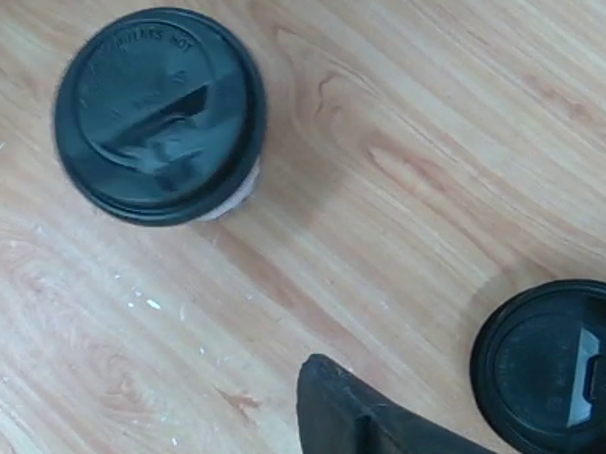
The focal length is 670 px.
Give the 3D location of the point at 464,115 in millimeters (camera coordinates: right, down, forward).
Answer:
(84, -60, 393)

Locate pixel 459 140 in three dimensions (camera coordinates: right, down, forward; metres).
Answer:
(0.082, -0.046, 0.392)

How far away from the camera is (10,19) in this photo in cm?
38.5

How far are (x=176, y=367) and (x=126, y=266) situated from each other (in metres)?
0.064

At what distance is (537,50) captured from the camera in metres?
0.398

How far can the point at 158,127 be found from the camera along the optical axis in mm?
264

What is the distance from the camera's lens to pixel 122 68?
270 mm

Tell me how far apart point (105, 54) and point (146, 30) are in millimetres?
19

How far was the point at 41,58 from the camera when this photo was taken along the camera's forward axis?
1.260 ft

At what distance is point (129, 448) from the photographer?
0.368 meters

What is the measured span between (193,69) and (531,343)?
217 millimetres

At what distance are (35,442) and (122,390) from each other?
2.43 inches

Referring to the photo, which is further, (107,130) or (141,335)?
(141,335)

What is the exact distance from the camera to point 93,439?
36.7 centimetres

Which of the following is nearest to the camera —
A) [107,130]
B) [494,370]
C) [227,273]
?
[107,130]

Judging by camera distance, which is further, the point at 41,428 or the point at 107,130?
the point at 41,428

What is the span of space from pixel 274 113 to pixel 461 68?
103mm

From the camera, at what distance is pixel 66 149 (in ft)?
0.887

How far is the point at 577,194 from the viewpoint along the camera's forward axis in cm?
39.3

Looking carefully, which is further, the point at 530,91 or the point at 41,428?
the point at 530,91

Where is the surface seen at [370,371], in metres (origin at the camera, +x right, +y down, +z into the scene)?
(0.035, 0.080, 0.379)

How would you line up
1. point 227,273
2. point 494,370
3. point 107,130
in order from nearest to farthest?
point 107,130 < point 494,370 < point 227,273

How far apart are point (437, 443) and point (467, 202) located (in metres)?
0.307
